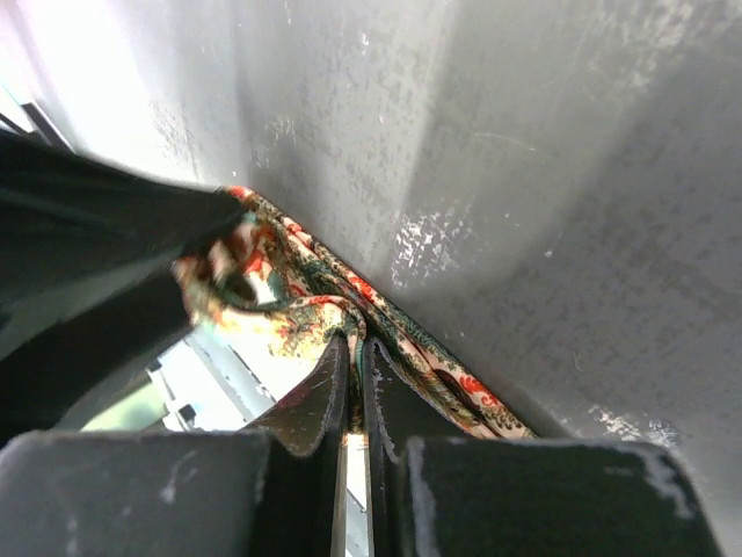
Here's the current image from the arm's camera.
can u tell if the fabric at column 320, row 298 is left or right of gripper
left

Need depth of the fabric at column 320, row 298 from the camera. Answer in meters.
0.139

